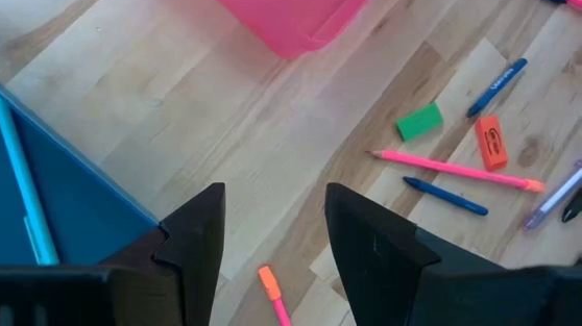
**Question:** Tell me whether the jaws would still fall short of the pink pencil at [532, 185] once pushed 0.1 m along their axis.
1) Yes 2) No
**Answer:** 1

**Question:** fingers -> the light blue stick at [35, 221]: lateral, vertical, depth?
1) right: 0.159 m, down: 0.075 m, forward: 0.102 m 2) left: 0.159 m, up: 0.075 m, forward: 0.102 m 3) left: 0.159 m, down: 0.075 m, forward: 0.102 m 4) right: 0.159 m, up: 0.075 m, forward: 0.102 m
**Answer:** 3

**Question:** In the left-right direction, how far is the pink pencil at [532, 185] from the fingers?
1) right: 0.254 m 2) left: 0.254 m
**Answer:** 1

